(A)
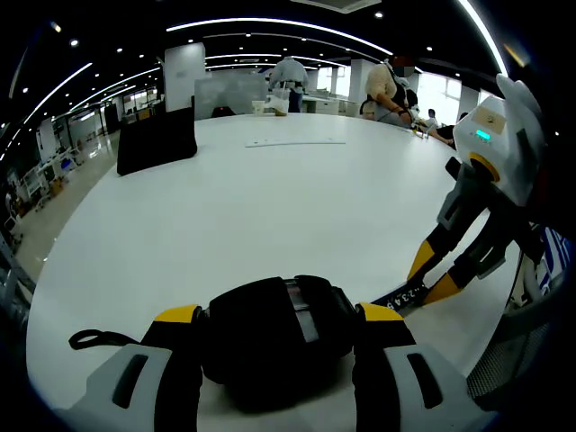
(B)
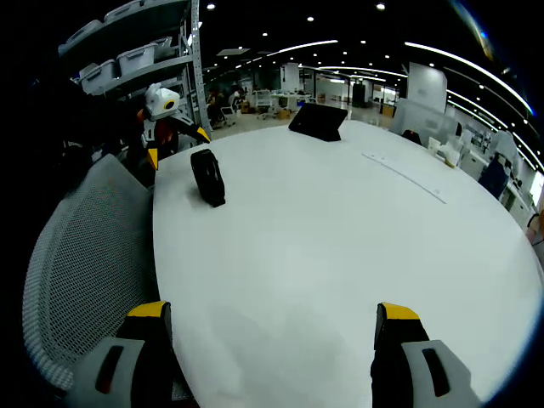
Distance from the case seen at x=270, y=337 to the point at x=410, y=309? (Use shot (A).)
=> About 167 mm, straight-line.
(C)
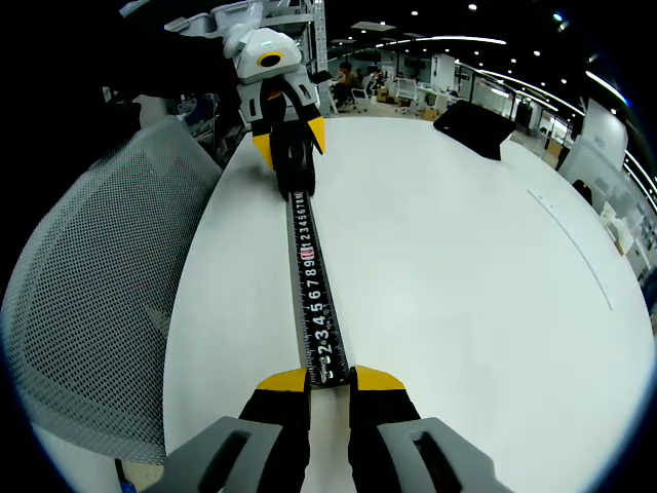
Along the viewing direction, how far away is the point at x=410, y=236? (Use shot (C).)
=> The point at x=410, y=236 sits about 205 mm away.
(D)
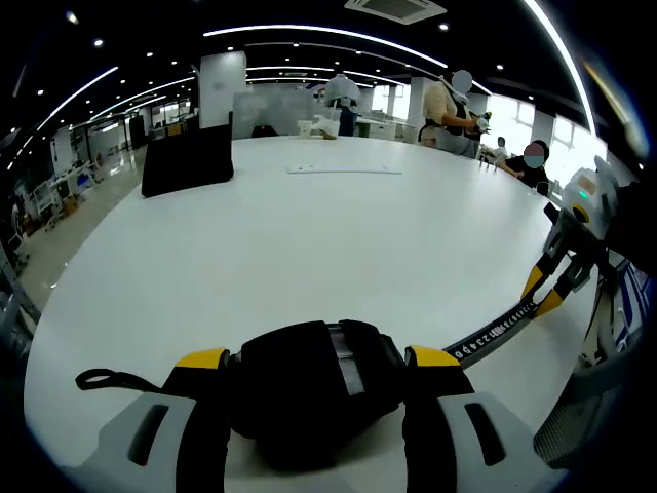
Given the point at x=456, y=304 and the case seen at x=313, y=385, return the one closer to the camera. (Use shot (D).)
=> The case seen at x=313, y=385 is closer.
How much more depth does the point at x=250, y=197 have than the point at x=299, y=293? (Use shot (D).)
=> My estimate is 160 mm.
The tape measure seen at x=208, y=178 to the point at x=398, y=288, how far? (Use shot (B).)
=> Close to 338 mm.
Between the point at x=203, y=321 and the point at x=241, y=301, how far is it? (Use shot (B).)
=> Approximately 50 mm.
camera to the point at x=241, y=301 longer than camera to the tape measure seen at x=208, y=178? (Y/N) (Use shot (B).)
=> N.
